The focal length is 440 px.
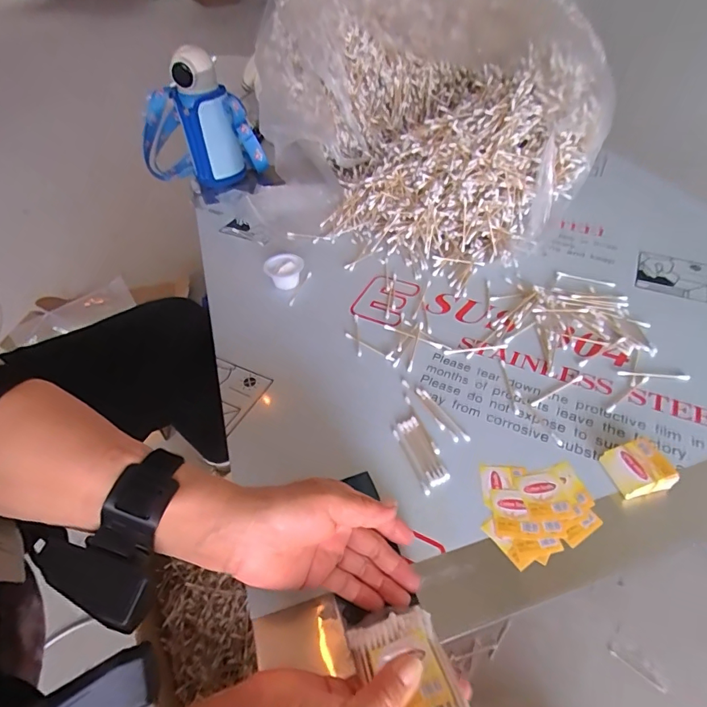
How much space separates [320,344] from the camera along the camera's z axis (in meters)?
0.540

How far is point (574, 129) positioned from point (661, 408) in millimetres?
358

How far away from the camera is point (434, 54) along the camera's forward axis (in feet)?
2.473

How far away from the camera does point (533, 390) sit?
474 mm

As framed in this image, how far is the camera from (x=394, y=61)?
2.488ft

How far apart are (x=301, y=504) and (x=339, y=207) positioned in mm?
558

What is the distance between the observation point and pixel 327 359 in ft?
1.707

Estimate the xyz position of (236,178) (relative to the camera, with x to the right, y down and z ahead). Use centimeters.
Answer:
(-22.7, -33.9, 85.9)

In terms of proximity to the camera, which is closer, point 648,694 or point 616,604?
point 648,694

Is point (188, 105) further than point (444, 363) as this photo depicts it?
Yes

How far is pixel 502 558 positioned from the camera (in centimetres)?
36.1

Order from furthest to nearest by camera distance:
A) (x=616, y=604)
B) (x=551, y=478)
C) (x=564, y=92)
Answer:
(x=616, y=604), (x=564, y=92), (x=551, y=478)

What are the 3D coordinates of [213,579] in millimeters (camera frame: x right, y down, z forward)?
(-230, 371, 727)

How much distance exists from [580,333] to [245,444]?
40.5cm

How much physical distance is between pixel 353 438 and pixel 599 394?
264 mm

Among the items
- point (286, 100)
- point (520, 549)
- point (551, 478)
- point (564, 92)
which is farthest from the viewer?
point (286, 100)

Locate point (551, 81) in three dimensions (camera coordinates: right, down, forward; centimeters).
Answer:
(25.9, -35.5, 57.8)

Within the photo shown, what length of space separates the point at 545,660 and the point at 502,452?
19.25 inches

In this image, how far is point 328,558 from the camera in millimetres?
329

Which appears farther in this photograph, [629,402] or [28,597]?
[629,402]

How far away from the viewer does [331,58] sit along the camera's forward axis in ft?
2.370

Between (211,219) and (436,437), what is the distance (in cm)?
54.7

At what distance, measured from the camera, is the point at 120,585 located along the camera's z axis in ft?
0.845
